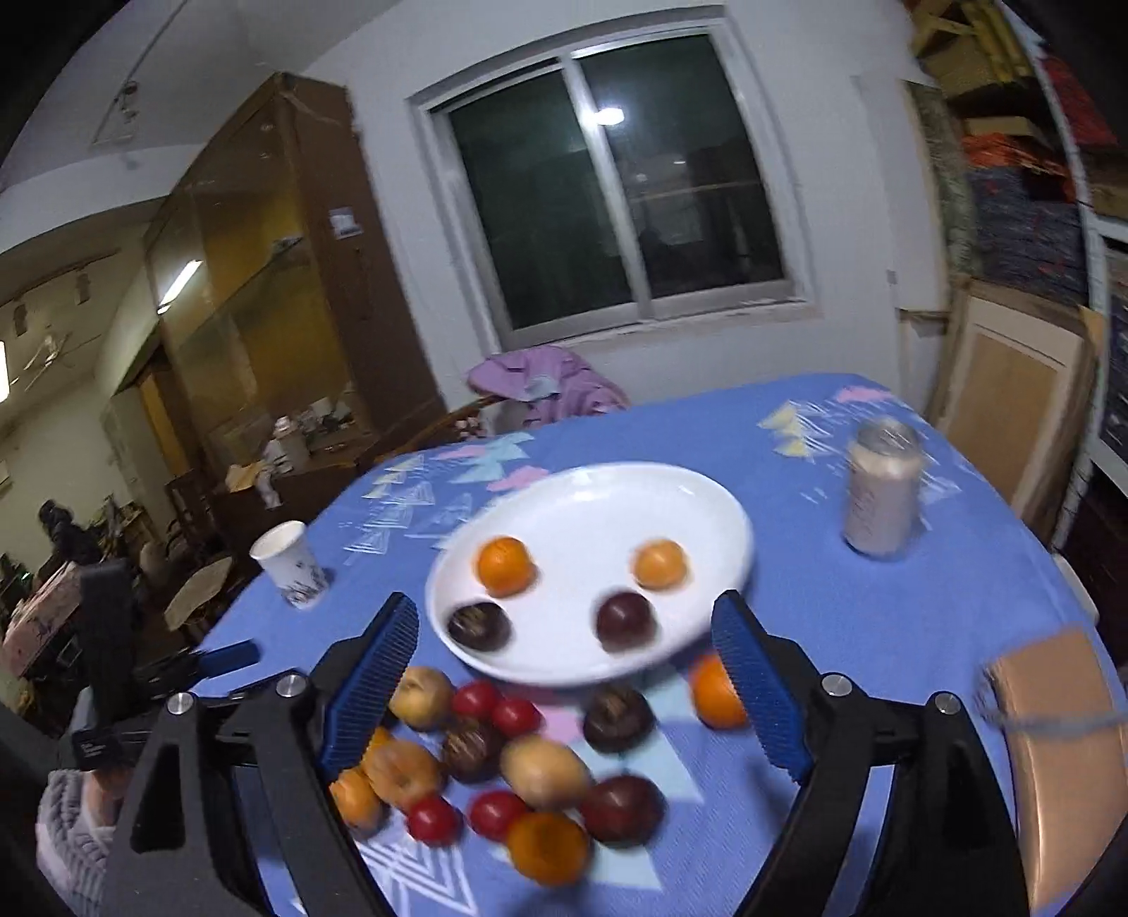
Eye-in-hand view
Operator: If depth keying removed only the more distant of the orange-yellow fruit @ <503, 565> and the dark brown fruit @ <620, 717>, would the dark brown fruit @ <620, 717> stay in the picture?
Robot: yes
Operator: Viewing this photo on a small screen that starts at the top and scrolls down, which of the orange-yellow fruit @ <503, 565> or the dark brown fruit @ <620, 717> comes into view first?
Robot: the orange-yellow fruit
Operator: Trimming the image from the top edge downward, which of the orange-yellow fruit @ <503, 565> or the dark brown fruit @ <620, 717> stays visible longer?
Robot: the dark brown fruit
